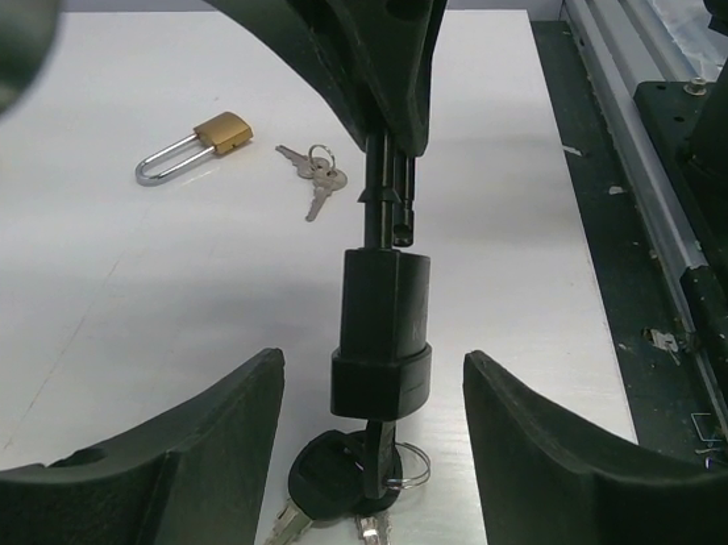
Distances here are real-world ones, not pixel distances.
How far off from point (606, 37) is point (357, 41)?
0.398m

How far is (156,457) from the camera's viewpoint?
2.70 inches

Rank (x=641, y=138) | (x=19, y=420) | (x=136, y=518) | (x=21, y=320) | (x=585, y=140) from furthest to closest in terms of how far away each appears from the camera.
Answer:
(x=585, y=140) > (x=641, y=138) > (x=21, y=320) > (x=19, y=420) > (x=136, y=518)

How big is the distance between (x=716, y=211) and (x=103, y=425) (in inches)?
11.77

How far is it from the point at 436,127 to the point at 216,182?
0.144 meters

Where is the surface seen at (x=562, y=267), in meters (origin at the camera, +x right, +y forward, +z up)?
(0.097, 0.245, 0.002)

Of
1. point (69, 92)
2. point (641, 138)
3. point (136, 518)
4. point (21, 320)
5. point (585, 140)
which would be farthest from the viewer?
point (69, 92)

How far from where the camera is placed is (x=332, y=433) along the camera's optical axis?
187 mm

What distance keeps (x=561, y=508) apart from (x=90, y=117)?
39.8 cm

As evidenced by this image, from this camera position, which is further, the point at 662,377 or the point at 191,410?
the point at 662,377

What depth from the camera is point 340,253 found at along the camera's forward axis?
10.26 inches

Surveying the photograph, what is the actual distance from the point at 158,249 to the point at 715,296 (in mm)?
272

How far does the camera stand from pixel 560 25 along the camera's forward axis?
18.78 inches

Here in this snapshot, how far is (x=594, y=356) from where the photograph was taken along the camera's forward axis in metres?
0.210

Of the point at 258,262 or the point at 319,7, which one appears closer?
the point at 319,7

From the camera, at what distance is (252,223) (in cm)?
28.1

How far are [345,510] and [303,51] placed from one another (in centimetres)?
13.9

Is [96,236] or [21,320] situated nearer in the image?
[21,320]

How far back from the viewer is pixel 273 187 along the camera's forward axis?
0.988 feet

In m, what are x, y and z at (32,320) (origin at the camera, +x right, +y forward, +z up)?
(-0.155, 0.242, -0.023)

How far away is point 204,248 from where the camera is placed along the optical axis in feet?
0.885

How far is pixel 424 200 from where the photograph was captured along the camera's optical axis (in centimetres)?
28.4

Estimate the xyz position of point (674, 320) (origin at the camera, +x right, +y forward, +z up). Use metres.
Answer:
(0.150, 0.239, -0.023)
